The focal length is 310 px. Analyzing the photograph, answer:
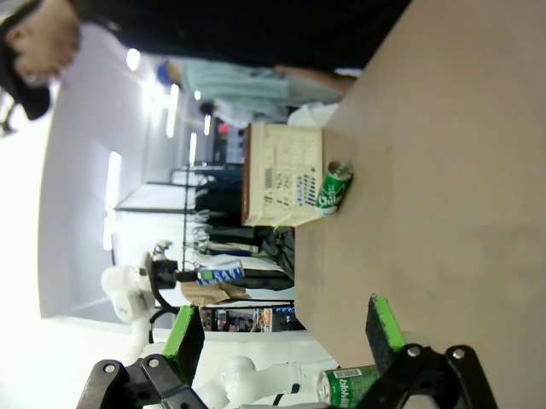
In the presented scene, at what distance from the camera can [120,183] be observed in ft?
10.481

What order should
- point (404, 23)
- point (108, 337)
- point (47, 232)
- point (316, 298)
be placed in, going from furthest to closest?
point (47, 232), point (108, 337), point (316, 298), point (404, 23)

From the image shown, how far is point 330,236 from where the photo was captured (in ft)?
2.481

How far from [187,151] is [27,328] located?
3.848 m

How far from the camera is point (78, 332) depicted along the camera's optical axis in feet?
5.398

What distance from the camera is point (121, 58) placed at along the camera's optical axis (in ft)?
9.998

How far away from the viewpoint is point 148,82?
12.478ft

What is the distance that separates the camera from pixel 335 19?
0.503m

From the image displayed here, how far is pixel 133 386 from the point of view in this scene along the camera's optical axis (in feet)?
0.299

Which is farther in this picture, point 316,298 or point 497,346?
point 316,298

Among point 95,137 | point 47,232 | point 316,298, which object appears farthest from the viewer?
point 95,137

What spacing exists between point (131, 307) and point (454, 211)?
849 millimetres

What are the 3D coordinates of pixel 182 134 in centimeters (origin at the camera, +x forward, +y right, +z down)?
(494.0, -153.8, -127.0)

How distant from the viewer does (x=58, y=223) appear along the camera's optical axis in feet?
7.034

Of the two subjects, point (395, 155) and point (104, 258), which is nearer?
point (395, 155)

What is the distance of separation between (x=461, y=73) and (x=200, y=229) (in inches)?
79.69

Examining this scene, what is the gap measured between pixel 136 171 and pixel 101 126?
0.889m

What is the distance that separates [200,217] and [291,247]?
0.670m

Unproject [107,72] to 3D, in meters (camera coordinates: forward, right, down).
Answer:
(2.774, -1.786, -1.469)

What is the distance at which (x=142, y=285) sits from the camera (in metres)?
0.832

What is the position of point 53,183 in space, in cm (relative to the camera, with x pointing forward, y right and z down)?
(208.6, -179.6, -21.6)

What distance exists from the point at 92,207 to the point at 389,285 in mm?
2940

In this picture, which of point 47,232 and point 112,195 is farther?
point 112,195
